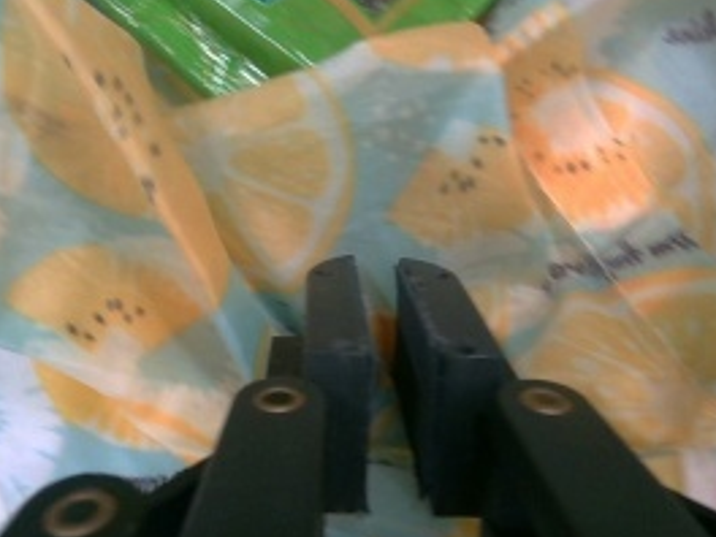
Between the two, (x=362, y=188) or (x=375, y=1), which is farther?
(x=375, y=1)

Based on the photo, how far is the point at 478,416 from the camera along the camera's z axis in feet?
0.231

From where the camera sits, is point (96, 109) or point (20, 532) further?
point (96, 109)

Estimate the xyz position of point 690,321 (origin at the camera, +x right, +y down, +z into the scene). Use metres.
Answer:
(0.048, 0.008, 0.087)

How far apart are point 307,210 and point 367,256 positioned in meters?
0.012

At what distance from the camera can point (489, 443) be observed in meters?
0.068

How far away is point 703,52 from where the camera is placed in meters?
0.093

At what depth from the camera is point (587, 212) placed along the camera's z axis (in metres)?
0.091

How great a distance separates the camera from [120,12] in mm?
110

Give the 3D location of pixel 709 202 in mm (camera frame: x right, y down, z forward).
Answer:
(52, -10, 91)

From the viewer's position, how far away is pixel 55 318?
8.1 centimetres

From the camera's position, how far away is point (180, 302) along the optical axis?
0.083m

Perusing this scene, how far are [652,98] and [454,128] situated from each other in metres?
0.033

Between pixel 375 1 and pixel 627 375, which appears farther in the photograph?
pixel 375 1

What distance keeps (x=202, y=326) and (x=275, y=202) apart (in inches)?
0.83

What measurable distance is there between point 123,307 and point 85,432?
0.018 m

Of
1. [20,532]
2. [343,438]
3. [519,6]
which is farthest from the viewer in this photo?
[519,6]

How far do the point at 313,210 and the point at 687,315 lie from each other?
0.056 metres

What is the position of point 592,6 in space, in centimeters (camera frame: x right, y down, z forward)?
(3.7, -4.1, 9.4)

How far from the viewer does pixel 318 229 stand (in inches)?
3.47

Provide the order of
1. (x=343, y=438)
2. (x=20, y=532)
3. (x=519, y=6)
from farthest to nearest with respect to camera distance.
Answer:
(x=519, y=6)
(x=343, y=438)
(x=20, y=532)

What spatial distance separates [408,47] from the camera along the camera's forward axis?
0.277ft

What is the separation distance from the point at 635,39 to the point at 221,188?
2.64 inches
